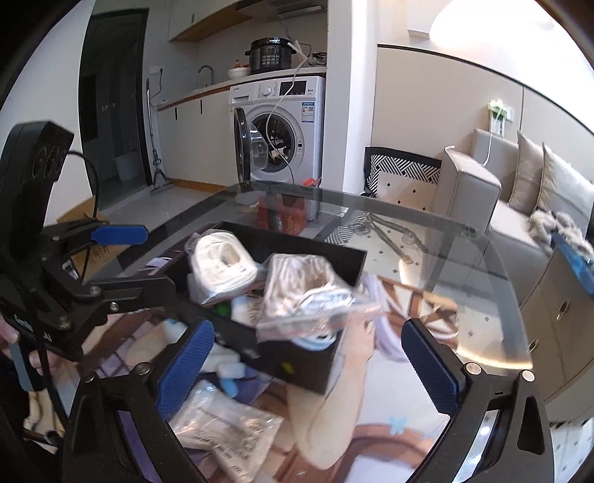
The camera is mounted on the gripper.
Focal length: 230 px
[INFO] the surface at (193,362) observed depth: 8.2 cm
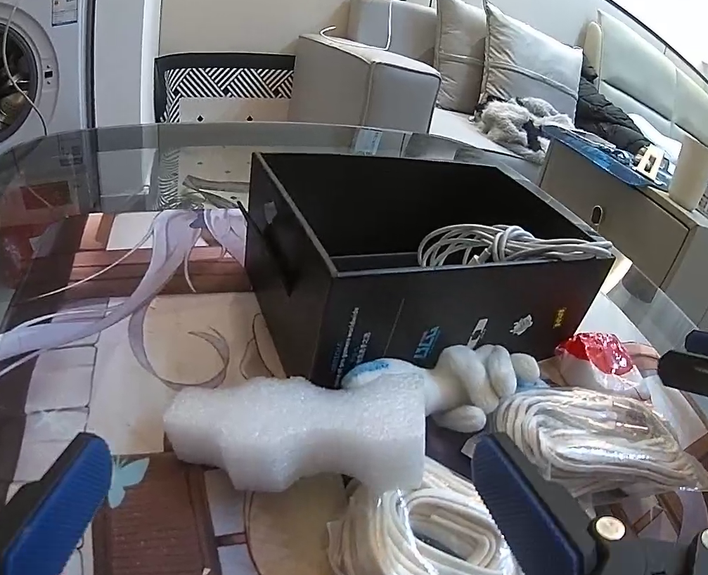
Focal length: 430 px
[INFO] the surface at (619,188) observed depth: 73.5 cm
